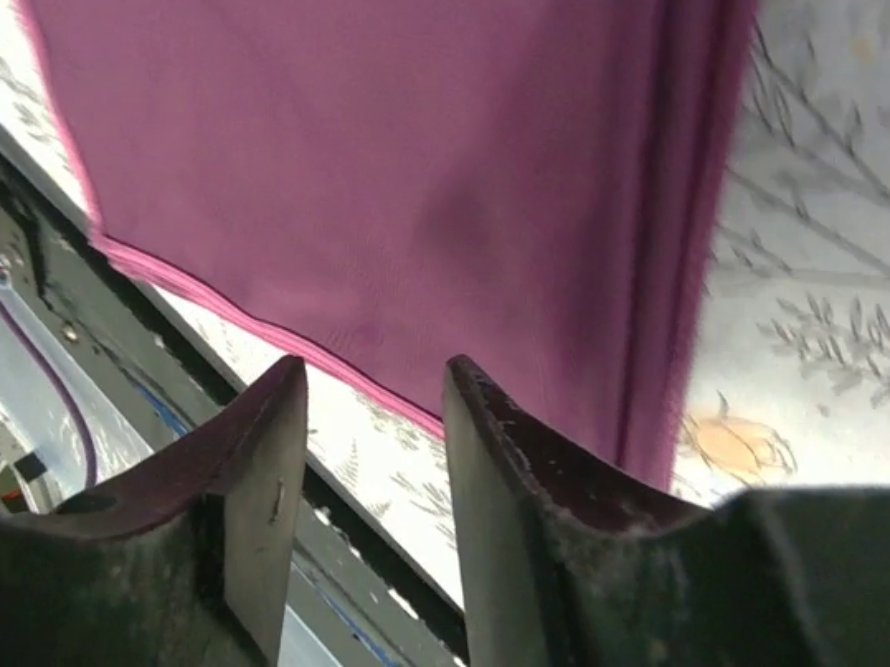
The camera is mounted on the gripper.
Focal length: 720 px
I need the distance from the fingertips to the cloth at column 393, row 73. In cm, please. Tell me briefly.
Distance is 6.3 centimetres.
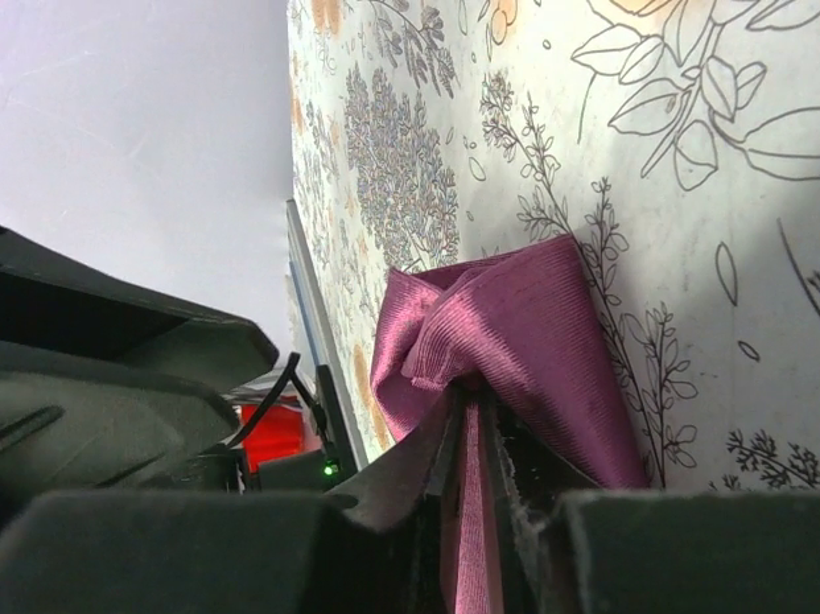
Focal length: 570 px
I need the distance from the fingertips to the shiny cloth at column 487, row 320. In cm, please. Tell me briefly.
Distance is 4.1 centimetres.
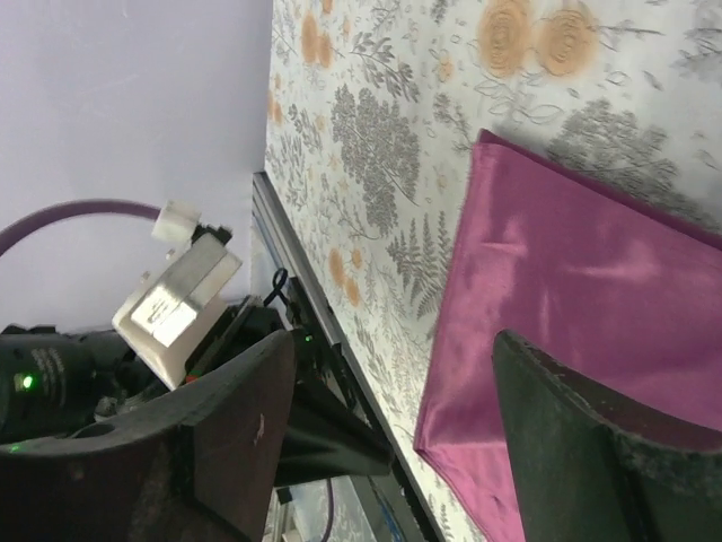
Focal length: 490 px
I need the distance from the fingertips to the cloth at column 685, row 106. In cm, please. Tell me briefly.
Distance is 13.0 centimetres.
